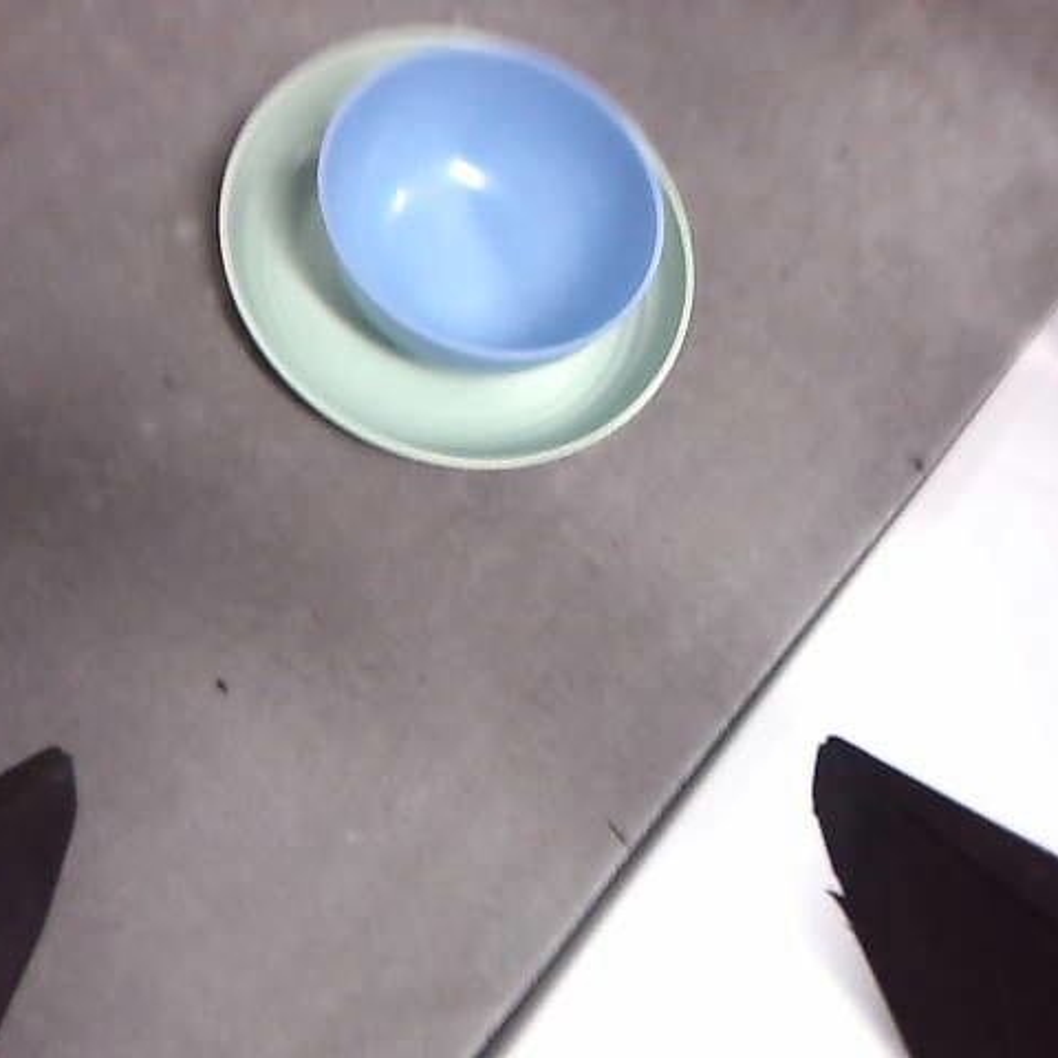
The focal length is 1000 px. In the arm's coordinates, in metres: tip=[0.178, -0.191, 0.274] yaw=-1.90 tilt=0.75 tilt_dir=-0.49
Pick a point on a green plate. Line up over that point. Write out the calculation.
Green plate: pixel (448, 417)
Spot straight below the gripper: (351, 879)
Offset right in the image ≈ 0.034 m
Offset up in the image ≈ 0.180 m
Image right, in the arm's axes = (cos(yaw), sin(yaw)) = (cos(-1.90), sin(-1.90)) = (-0.323, -0.946)
Image up, in the arm's axes = (-sin(yaw), cos(yaw)) = (0.946, -0.323)
Move = offset right × image right + offset up × image up = 0.034 × (-0.323, -0.946) + 0.180 × (0.946, -0.323) = (0.159, -0.090) m
Goal = tip + move = (0.178, -0.191) + (0.159, -0.090) = (0.337, -0.281) m
Distance to move = √(0.159² + (-0.090)²) = 0.183 m
Lined up before moving (within 0.02 m)? 0.183 ≥ 0.02, so no
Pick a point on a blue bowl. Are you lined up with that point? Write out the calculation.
Blue bowl: pixel (488, 186)
Spot straight below the gripper: (351, 879)
Offset right in the image ≈ 0.051 m
Offset up in the image ≈ 0.288 m
Image right, in the arm's axes = (cos(yaw), sin(yaw)) = (cos(-1.90), sin(-1.90)) = (-0.323, -0.946)
Image up, in the arm's axes = (-sin(yaw), cos(yaw)) = (0.946, -0.323)
Move = offset right × image right + offset up × image up = 0.051 × (-0.323, -0.946) + 0.288 × (0.946, -0.323) = (0.256, -0.141) m
Goal = tip + move = (0.178, -0.191) + (0.256, -0.141) = (0.434, -0.332) m
Distance to move = √(0.256² + (-0.141)²) = 0.292 m
Lined up (within 0.02 m)? 0.292 ≥ 0.02, so no
